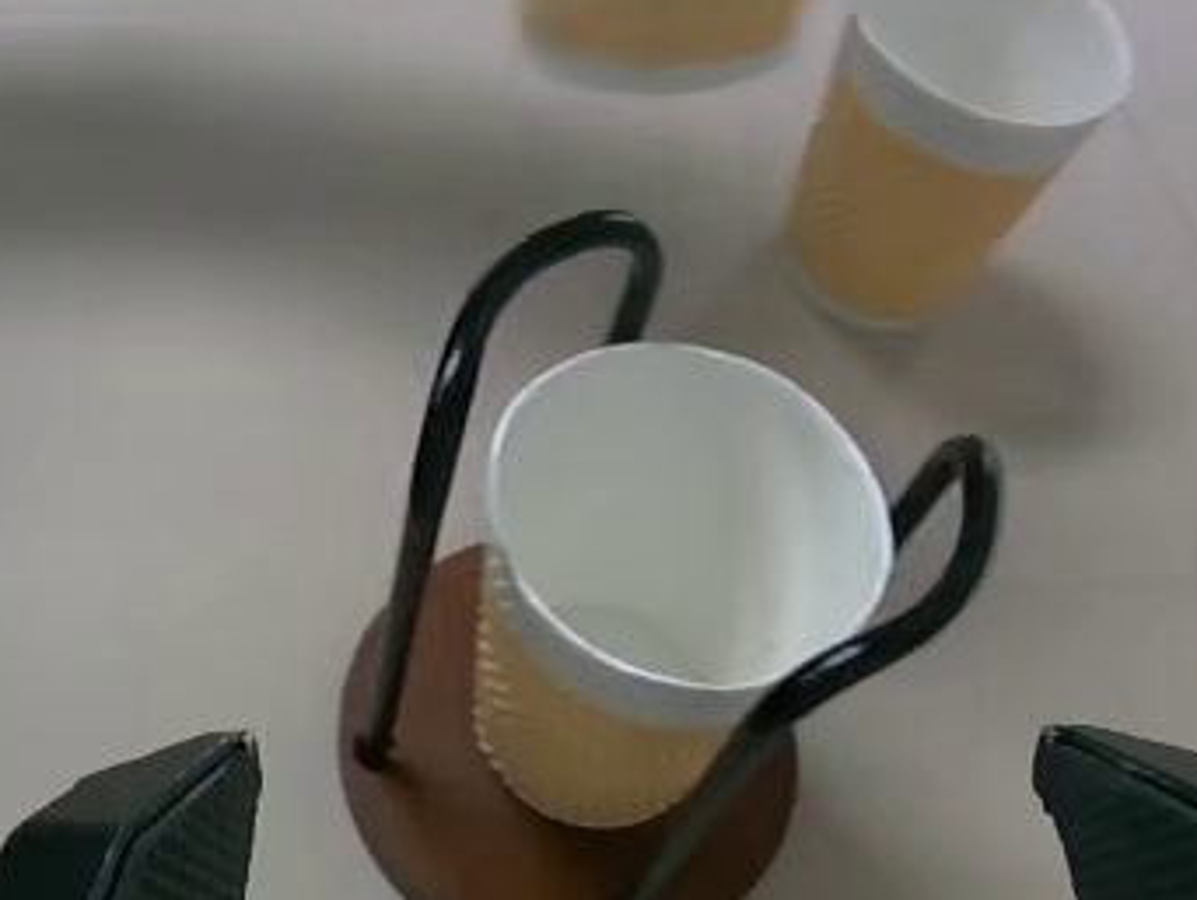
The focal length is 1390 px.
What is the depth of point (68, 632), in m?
0.305
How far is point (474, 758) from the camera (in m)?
0.302
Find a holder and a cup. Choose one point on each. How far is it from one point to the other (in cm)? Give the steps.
Holder: at (533, 891), depth ≈ 29.0 cm
Cup: at (985, 61), depth ≈ 36.2 cm
Offset across the image ≈ 23.8 cm
Depth offset = 36.2 - 29.0 = 7.2 cm
Straight-line distance = √(offset across the image² + depth offset²) = √(23.8² + 7.2²) = 24.9 cm
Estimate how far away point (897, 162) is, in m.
0.341
